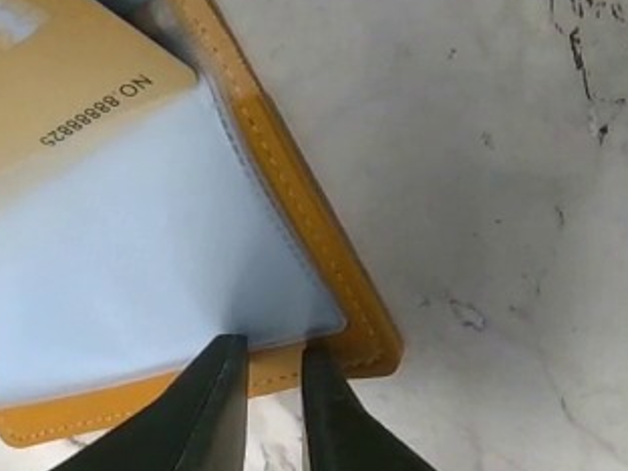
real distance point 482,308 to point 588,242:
2 cm
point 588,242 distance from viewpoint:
12 cm
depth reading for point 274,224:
13 cm
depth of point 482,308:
13 cm
